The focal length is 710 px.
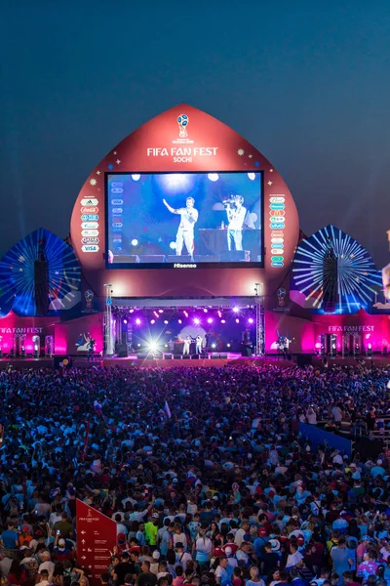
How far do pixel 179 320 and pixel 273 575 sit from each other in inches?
1735

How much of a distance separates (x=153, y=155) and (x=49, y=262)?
10556 mm

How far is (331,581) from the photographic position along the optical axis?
8242 mm

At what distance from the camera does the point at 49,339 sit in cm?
4753

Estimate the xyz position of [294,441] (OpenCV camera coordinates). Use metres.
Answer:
(2.30, 3.42, 16.36)

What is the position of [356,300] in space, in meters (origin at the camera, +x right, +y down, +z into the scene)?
(11.90, 0.54, 52.53)

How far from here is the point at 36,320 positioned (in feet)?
156

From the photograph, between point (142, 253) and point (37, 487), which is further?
point (142, 253)

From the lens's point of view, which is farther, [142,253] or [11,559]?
[142,253]

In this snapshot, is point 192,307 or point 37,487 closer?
point 37,487

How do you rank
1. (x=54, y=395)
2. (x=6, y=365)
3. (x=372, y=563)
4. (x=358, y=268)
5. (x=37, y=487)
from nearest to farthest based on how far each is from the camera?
(x=372, y=563) → (x=37, y=487) → (x=54, y=395) → (x=6, y=365) → (x=358, y=268)

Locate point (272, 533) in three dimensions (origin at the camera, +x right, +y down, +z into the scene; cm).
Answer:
(108, 336, 995)

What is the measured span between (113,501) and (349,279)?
43.6 metres

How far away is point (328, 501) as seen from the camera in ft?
38.4

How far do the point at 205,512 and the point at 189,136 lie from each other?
133 ft

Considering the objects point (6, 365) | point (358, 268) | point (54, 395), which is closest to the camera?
point (54, 395)

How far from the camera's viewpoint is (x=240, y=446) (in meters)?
16.0

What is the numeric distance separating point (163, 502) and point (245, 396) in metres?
12.1

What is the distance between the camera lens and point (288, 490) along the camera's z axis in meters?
11.9

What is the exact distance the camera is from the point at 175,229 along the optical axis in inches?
1868

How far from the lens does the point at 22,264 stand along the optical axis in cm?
5238

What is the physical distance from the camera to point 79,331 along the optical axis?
45.9 meters

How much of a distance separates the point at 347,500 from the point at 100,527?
511 centimetres
